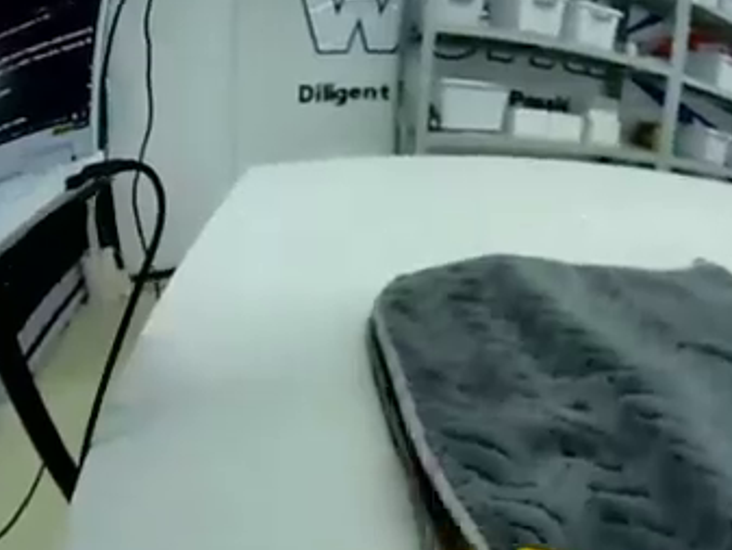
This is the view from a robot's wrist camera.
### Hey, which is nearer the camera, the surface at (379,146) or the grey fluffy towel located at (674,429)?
The grey fluffy towel located at (674,429)

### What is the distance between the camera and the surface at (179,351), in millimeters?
Approximately 293 mm

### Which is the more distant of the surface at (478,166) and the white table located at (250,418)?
The surface at (478,166)

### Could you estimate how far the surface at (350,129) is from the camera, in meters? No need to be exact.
Approximately 2.64 m

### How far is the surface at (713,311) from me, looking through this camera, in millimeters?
Approximately 279 mm

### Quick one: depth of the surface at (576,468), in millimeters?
Approximately 158 mm

